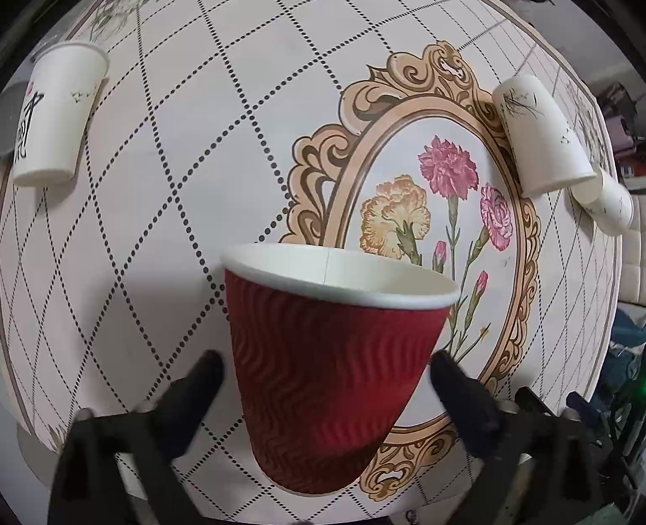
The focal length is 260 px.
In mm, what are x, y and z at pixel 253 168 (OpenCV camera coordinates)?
(-37, -51, 130)

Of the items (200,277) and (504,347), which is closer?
(200,277)

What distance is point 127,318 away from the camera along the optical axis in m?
0.12

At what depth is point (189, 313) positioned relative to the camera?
12.8cm

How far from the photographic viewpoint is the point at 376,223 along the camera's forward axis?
0.467ft

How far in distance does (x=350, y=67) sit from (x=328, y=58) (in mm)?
16

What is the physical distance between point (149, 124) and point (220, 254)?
0.328 feet

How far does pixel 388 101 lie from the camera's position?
140mm

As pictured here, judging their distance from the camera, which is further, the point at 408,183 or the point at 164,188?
the point at 408,183

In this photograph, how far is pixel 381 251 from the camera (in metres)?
0.14

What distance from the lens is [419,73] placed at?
143 mm

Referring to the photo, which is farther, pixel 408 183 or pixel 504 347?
pixel 504 347

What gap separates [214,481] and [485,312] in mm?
246

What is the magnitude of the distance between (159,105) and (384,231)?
164 millimetres

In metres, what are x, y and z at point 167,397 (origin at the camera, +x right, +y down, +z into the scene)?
(-0.054, 0.046, 0.068)

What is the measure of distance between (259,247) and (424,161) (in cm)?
11.3

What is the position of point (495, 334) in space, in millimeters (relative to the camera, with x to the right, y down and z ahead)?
(135, 54, 163)

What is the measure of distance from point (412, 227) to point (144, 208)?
15.8cm

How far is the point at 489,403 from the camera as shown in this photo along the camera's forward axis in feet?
0.21

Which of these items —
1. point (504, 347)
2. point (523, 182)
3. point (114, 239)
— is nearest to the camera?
point (114, 239)

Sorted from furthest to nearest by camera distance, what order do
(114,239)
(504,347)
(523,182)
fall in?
(504,347)
(523,182)
(114,239)

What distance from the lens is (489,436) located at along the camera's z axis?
5.4 cm

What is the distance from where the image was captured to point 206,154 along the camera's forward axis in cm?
12.5
